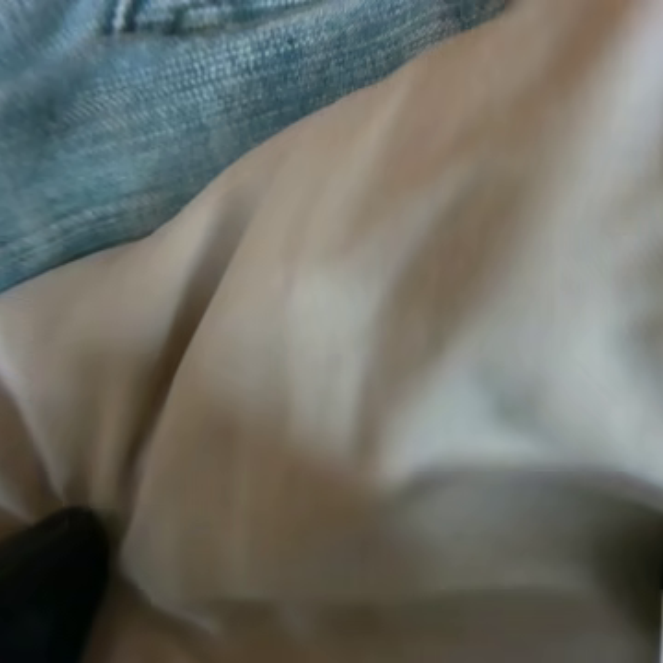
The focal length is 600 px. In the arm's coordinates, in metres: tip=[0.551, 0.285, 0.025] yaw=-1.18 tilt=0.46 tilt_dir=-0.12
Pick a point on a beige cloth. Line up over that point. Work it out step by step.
Beige cloth: pixel (557, 310)
Going straight down, the gripper lands at: (383, 545)
Gap right in the image ≈ 0.020 m
Gap up in the image ≈ 0.038 m
Image right, in the arm's axes = (cos(yaw), sin(yaw)) = (cos(-1.18), sin(-1.18)) = (0.381, -0.925)
Image up, in the arm's axes = (-sin(yaw), cos(yaw)) = (0.925, 0.381)
Move = gap right × image right + gap up × image up = 0.020 × (0.381, -0.925) + 0.038 × (0.925, 0.381) = (0.043, -0.004) m
Target = tip + move = (0.551, 0.285) + (0.043, -0.004) = (0.594, 0.281) m
Distance to move = √(0.043² + (-0.004)²) = 0.043 m
Already lined up (within 0.02 m)? 0.043 ≥ 0.02, so no
